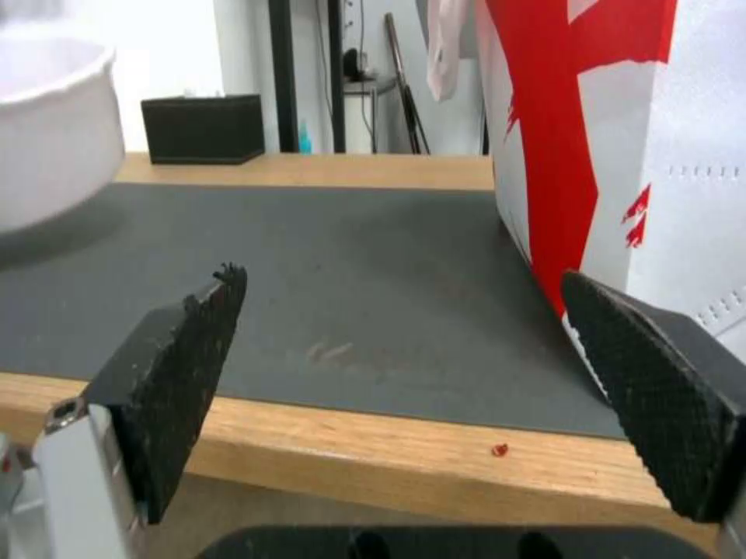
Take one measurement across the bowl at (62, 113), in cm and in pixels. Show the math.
Real size ≈ 18.1 cm
Edges: (62, 33), (62, 211)
Size in pixels = 211 - 33 = 178 px
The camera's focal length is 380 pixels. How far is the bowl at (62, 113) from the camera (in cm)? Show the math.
Depth = focal length · real size / size in pixels = 380 · 18.1 / 178 = 38.6 cm
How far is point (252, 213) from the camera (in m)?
0.496
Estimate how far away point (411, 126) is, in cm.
286.2
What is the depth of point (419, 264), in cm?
36.4
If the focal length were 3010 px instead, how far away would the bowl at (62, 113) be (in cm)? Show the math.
Depth = focal length · real size / size in pixels = 3010 · 18.1 / 178 = 306.1 cm
